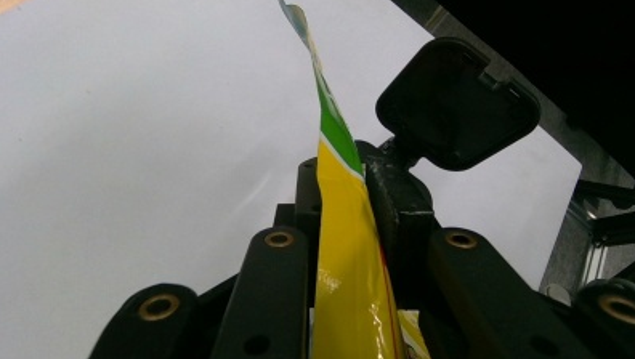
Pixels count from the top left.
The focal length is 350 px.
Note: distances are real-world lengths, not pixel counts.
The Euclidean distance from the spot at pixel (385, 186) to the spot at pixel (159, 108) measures 0.24 m.
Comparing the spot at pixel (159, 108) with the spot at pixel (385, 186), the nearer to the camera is the spot at pixel (385, 186).
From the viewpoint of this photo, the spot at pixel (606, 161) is 1.33 m away.
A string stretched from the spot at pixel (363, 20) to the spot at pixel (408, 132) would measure 0.21 m.
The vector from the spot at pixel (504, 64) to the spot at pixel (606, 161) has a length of 0.58 m.
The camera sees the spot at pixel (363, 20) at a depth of 0.37 m.
